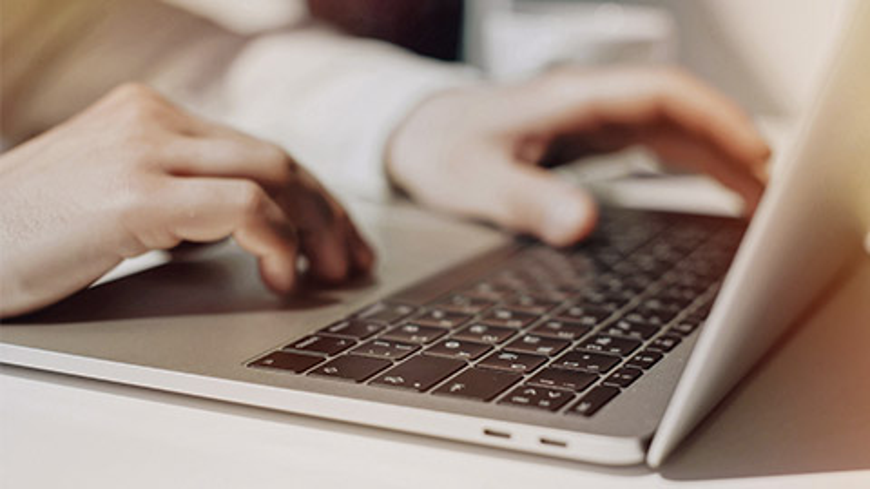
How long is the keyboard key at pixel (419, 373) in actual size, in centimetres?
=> Roughly 2.9 centimetres
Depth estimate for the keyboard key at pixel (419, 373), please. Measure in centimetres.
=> Roughly 45.2 centimetres
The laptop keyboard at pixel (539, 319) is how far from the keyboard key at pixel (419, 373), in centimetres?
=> Roughly 7.9 centimetres
